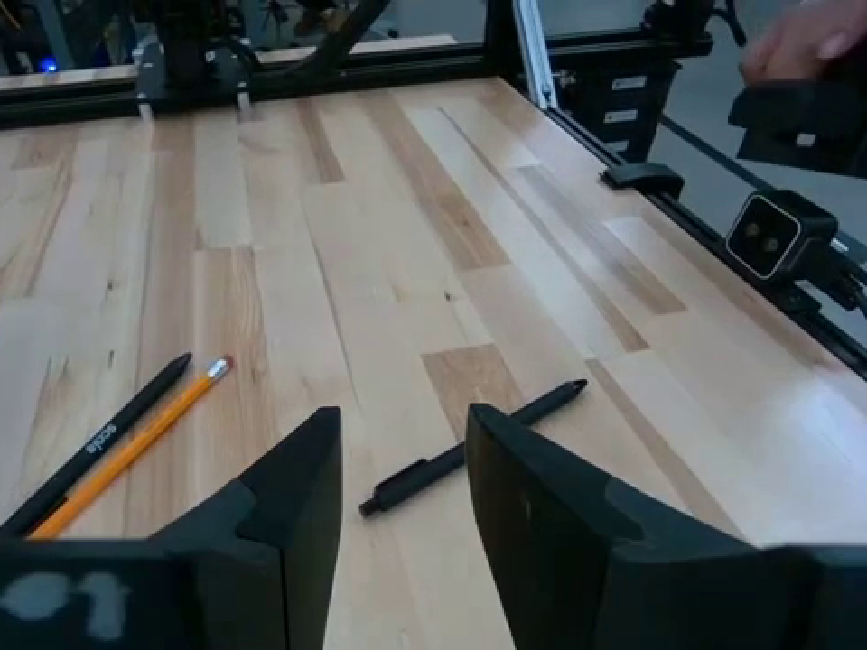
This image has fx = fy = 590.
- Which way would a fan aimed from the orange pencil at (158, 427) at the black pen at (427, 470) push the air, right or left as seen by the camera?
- Right.
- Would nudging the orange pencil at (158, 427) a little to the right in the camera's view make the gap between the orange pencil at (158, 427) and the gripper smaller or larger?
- Smaller.
